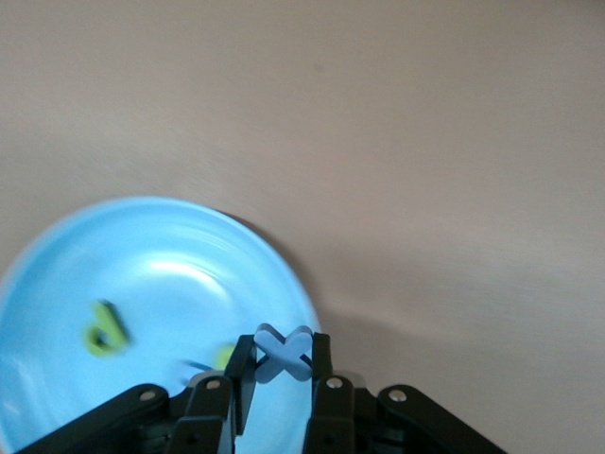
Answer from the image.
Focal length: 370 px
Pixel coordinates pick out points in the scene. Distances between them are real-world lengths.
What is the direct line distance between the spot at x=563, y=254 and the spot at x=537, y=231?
2.3 cm.

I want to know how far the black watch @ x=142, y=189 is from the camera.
I can't spot any black watch.

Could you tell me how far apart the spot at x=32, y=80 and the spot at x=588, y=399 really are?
42.2 cm.

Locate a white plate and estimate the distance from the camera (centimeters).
I can't spot any white plate.

